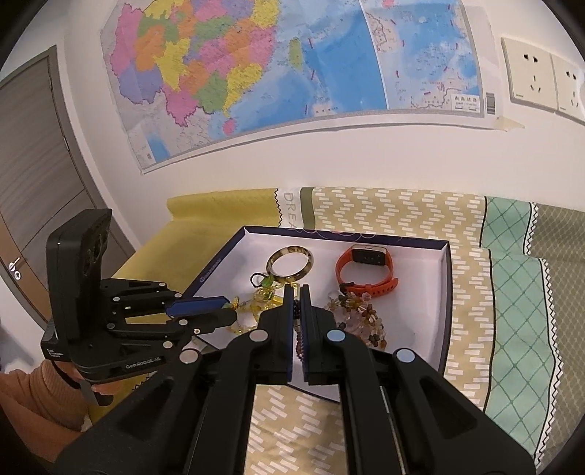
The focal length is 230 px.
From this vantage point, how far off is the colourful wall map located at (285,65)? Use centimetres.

The picture puts the colourful wall map located at (285,65) at a depth of 25.7 cm.

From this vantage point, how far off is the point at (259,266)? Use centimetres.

The picture puts the point at (259,266) at a depth of 31.1 cm.

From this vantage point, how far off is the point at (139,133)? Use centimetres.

The picture puts the point at (139,133) at a depth of 51.9 cm.

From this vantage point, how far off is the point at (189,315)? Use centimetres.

The picture puts the point at (189,315) at a depth of 16.0 cm.

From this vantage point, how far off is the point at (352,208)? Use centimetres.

The picture puts the point at (352,208) at a depth of 33.5 cm.

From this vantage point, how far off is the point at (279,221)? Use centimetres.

The picture puts the point at (279,221) at a depth of 42.3 cm.

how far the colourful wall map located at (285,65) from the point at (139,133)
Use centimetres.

The straight-line distance between the colourful wall map located at (285,65) and the point at (139,133) is 54.1 cm.

